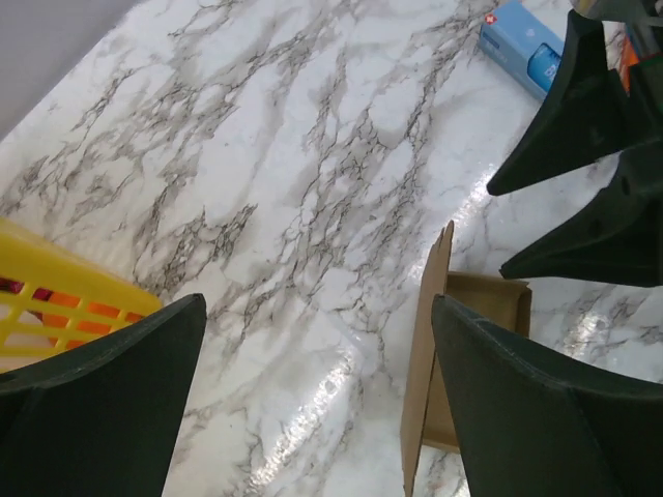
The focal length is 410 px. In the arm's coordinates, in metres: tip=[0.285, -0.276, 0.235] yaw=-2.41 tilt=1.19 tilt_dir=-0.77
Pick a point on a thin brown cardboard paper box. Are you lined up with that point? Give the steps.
Thin brown cardboard paper box: pixel (498, 299)
Spot straight below the gripper: (370, 349)
Offset right in the image: about 0.111 m
Offset up in the image: about 0.039 m
Image right, in the arm's axes = (cos(yaw), sin(yaw)) = (cos(-2.41), sin(-2.41)) = (-0.744, -0.668)
Image up, in the arm's axes = (-sin(yaw), cos(yaw)) = (0.668, -0.744)
Move = offset right * image right + offset up * image up = 0.111 * (-0.744, -0.668) + 0.039 * (0.668, -0.744) = (-0.057, -0.103) m
Goal = tip + move = (0.285, -0.276) + (-0.057, -0.103) = (0.228, -0.379) m
Distance to move = sqrt((-0.057)^2 + (-0.103)^2) = 0.118 m
Lined up (within 0.02 m)? 0.118 >= 0.02, so no
